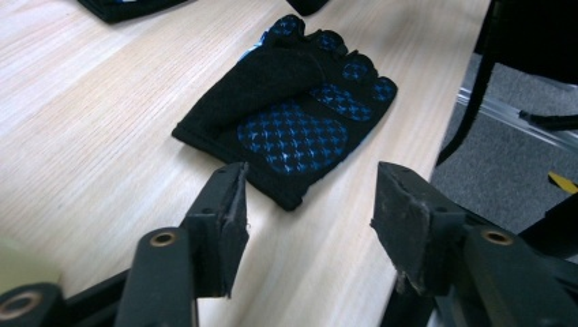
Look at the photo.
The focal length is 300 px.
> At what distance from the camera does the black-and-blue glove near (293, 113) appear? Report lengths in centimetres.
15.5 cm
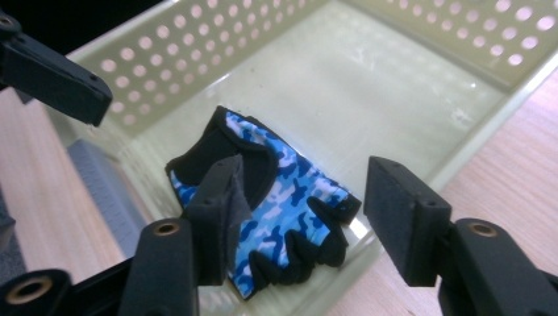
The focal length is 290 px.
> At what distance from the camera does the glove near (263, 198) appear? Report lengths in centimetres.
18.3 cm
